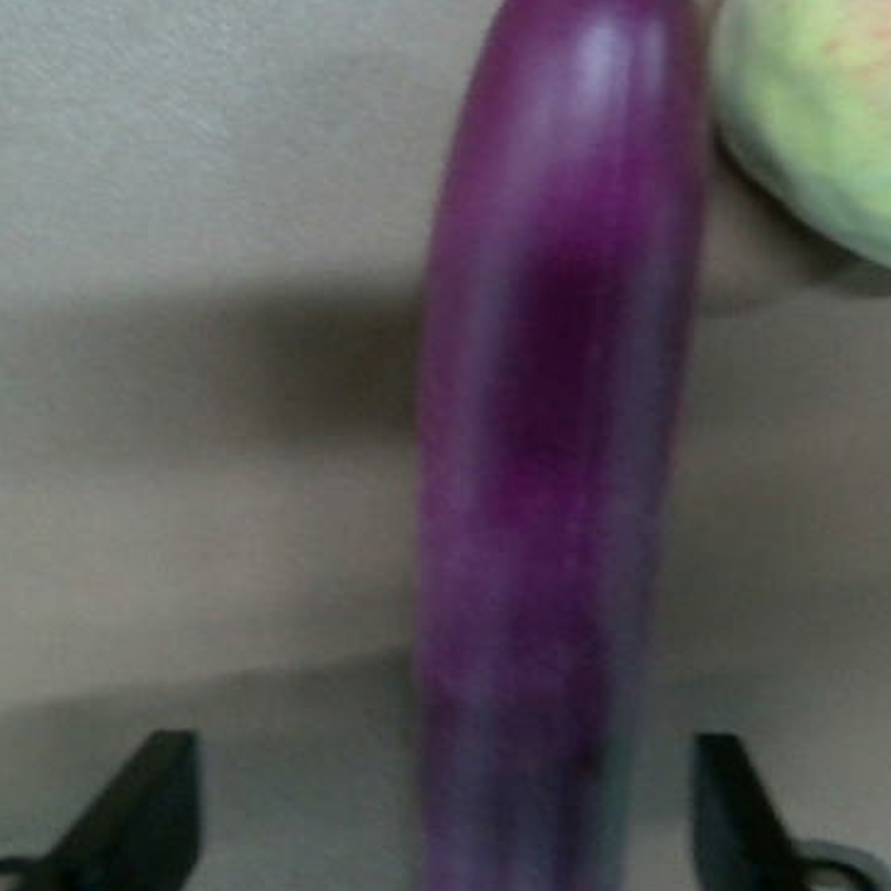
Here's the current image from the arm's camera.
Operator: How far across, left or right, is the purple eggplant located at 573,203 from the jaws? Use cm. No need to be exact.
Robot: Should be 2 cm to the right.
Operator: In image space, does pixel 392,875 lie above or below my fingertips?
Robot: Pixel 392,875 appears below the fingertips in the image.
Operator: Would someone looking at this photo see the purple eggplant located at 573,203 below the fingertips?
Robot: No.
